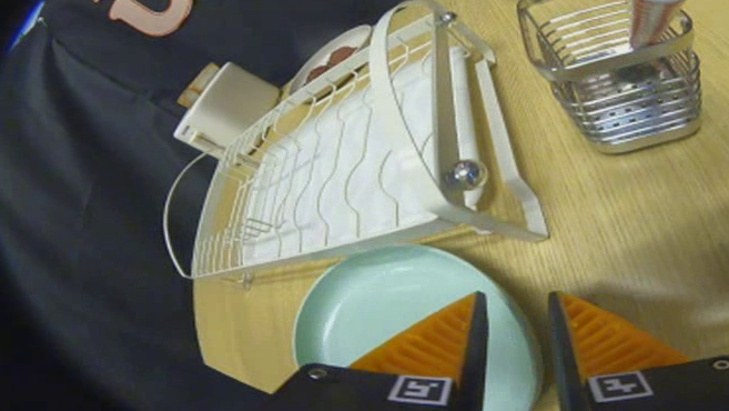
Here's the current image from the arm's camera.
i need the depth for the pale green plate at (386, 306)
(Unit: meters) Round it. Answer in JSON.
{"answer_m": 0.28}
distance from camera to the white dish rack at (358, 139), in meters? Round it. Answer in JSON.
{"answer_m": 0.41}
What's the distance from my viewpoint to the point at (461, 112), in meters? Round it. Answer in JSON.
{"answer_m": 0.30}
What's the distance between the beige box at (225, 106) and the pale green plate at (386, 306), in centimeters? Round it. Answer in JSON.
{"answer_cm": 53}
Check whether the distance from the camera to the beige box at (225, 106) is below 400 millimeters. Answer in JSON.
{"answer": false}
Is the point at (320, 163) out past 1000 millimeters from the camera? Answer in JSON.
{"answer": false}
